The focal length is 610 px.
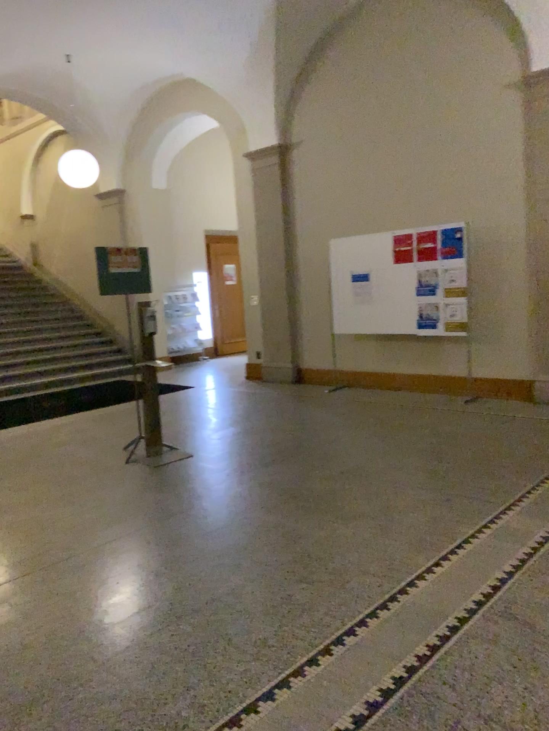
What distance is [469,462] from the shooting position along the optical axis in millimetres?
4395

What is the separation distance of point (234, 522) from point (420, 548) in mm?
1113

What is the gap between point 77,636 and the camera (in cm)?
252

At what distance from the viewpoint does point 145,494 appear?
424cm

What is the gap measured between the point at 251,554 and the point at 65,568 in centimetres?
96

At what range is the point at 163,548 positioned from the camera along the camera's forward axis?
10.9 feet

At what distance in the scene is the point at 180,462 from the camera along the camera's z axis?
16.1 feet

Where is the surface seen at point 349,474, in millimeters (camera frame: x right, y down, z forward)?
(544, 841, 4395)

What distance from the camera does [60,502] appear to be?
4.18 metres

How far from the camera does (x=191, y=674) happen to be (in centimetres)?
222

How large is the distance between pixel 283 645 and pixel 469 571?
38.1 inches

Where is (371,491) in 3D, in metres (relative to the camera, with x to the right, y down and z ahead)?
(0.65, 0.88, 4.01)

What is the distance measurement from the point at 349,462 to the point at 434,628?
7.44ft

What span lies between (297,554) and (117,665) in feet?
3.67

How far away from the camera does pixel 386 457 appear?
4727mm

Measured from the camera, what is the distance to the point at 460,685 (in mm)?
2074

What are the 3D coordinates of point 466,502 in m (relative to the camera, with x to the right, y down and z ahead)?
(1.16, 0.87, 3.66)
